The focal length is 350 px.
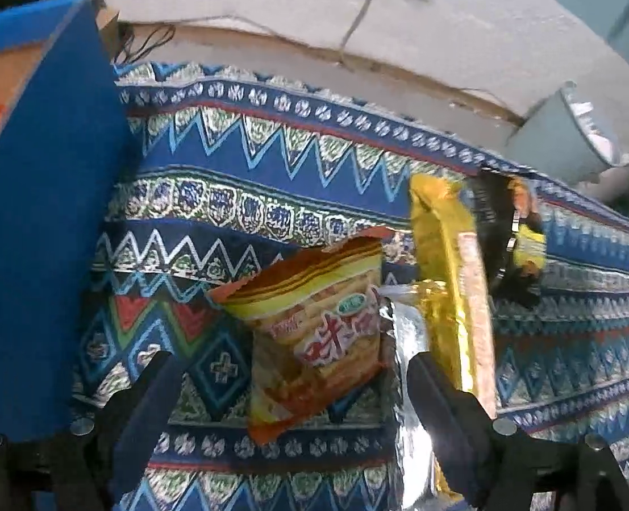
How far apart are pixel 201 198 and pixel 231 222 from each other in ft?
0.068

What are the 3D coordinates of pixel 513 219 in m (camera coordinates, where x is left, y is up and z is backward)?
(-0.134, 0.024, -0.206)

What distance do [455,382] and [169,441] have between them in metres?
0.161

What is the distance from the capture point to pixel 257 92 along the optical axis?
0.673ft

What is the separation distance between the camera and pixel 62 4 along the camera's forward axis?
9.0cm

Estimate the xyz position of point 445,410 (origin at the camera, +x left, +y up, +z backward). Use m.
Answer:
(-0.036, -0.041, -0.082)

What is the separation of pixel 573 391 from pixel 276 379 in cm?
29.2

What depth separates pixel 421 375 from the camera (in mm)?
101

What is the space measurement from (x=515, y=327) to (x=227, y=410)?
0.734ft

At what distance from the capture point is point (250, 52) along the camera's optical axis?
0.709m

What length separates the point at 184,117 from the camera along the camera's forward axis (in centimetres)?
19.1

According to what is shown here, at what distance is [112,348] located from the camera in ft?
0.490

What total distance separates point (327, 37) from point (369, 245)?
29.31 inches

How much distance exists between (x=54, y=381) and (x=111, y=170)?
0.390ft

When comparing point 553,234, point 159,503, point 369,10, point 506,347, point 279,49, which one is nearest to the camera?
point 159,503

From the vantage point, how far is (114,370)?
0.145m

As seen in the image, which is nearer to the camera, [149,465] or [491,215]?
[149,465]

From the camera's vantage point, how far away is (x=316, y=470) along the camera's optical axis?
0.168 metres

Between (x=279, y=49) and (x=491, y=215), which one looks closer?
(x=491, y=215)

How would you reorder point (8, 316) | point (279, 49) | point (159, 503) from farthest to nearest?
point (279, 49) > point (159, 503) > point (8, 316)

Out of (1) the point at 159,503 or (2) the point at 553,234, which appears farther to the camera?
(2) the point at 553,234

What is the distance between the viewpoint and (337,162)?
0.716ft

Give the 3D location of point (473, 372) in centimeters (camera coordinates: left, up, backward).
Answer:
(-9.5, -6.8, -18.3)
